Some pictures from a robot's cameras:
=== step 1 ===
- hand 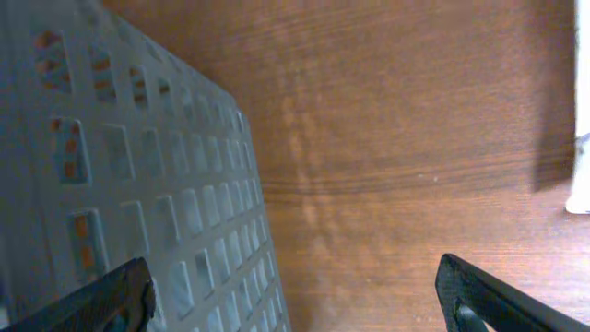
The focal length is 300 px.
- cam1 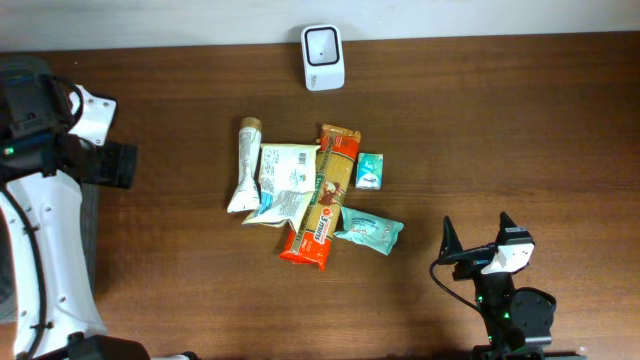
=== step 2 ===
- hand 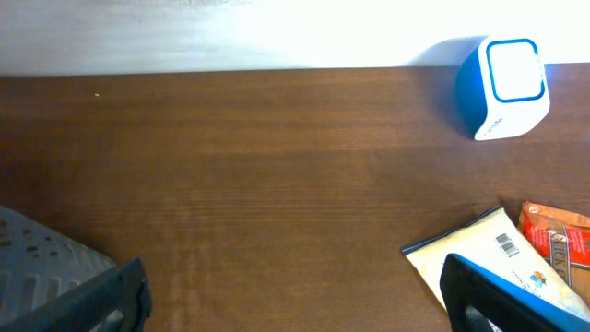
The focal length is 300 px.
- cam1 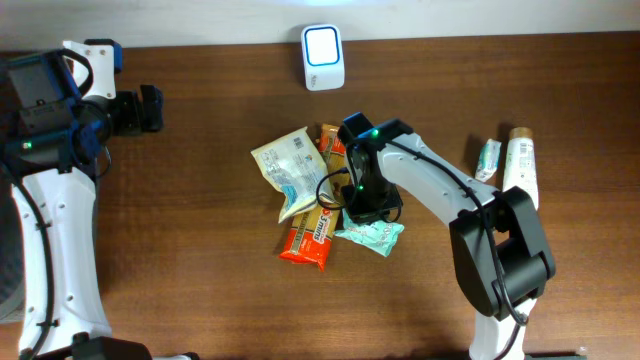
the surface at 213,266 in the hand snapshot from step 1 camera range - 19.2cm
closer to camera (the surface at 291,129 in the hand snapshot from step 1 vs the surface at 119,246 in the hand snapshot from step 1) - The surface at 119,246 in the hand snapshot from step 1
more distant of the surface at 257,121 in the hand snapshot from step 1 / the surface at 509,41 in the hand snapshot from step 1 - The surface at 257,121 in the hand snapshot from step 1
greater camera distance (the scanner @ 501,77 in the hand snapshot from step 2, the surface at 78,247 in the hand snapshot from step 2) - The scanner @ 501,77 in the hand snapshot from step 2
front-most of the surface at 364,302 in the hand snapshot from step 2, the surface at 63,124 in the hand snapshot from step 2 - The surface at 364,302 in the hand snapshot from step 2
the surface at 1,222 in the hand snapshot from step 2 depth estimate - 19.9cm
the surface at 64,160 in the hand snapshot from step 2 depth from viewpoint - 42.1cm
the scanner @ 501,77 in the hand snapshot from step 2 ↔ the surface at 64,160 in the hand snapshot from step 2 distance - 61.3cm
